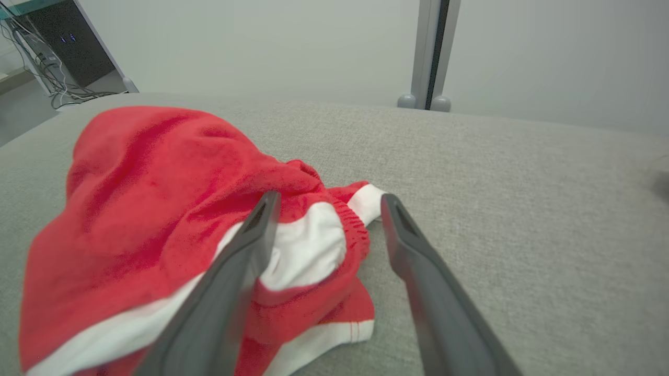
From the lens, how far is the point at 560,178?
190mm

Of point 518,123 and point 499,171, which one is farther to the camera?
point 518,123

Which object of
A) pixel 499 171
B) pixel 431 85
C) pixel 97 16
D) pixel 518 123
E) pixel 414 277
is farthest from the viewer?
pixel 97 16

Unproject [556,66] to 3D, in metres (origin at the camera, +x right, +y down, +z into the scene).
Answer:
(0.388, -0.203, 0.431)

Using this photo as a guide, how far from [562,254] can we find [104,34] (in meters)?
1.214

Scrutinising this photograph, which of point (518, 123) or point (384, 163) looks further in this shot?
point (518, 123)

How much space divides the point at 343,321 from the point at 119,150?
0.407ft

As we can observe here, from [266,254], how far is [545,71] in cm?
57.8

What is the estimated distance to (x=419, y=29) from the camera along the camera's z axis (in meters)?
0.474

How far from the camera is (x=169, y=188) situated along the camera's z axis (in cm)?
11.1

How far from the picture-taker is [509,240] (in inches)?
6.10

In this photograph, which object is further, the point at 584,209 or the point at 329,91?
the point at 329,91

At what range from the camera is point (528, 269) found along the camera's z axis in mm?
141

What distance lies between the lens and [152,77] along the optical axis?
85.7cm

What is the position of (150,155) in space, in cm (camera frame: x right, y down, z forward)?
(-8.0, -1.2, 11.2)

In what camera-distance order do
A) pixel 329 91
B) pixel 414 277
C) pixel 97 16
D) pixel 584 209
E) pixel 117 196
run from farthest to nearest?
pixel 97 16, pixel 329 91, pixel 584 209, pixel 117 196, pixel 414 277

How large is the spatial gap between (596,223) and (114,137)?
0.897ft

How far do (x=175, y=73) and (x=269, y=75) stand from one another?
362mm

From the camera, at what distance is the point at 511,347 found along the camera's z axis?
0.116 metres

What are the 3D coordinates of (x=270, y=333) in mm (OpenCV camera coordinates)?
(-24, 57, 96)

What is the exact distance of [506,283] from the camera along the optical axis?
0.449 feet

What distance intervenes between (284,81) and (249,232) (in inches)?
25.38

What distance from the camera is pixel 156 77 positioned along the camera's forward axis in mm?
847
